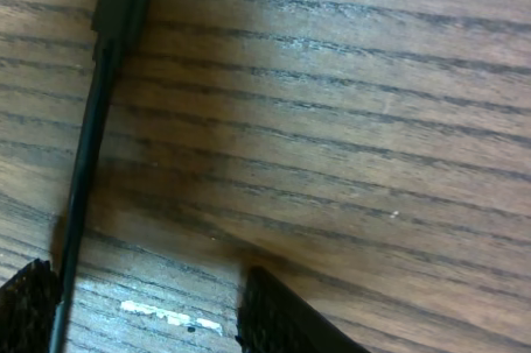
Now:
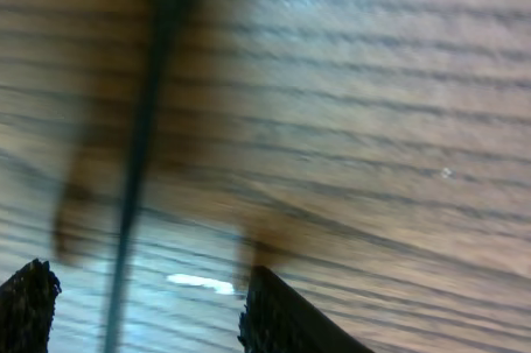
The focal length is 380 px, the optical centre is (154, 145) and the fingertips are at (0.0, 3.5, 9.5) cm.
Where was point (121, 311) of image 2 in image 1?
[67, 332]
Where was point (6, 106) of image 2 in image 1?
out of view
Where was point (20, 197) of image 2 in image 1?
out of view
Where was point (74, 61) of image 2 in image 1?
[36, 85]
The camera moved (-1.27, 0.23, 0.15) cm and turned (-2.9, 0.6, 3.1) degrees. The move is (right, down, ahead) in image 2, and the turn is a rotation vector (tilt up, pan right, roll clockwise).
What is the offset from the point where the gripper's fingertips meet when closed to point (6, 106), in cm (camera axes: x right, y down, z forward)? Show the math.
Same point in image 1: out of view, so can't triangulate
Estimated depth ≈ 9.6 cm
Right of the camera = (x - centre x) × depth / focal length = (6 - 154) × 9.6 / 380 = -3.7 cm
Down from the camera = (y - centre y) × depth / focal length = (106 - 145) × 9.6 / 380 = -1.0 cm
Offset = (right, down, depth) - fingertips = (-3.7, -1.0, 9.6) - (0.0, 3.5, 9.5) = (-3.7, -4.5, 0.1) cm
Between the fingers? no
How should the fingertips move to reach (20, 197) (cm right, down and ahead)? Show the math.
Same point in image 1: out of view, so can't triangulate
Estimated depth ≈ 10.3 cm
Right of the camera = (x - centre x) × depth / focal length = (20 - 154) × 10.3 / 380 = -3.6 cm
Down from the camera = (y - centre y) × depth / focal length = (197 - 145) × 10.3 / 380 = 1.4 cm
Offset = (right, down, depth) - fingertips = (-3.6, 1.4, 10.3) - (0.0, 3.5, 9.5) = (-3.6, -2.1, 0.8) cm
Between the fingers? no
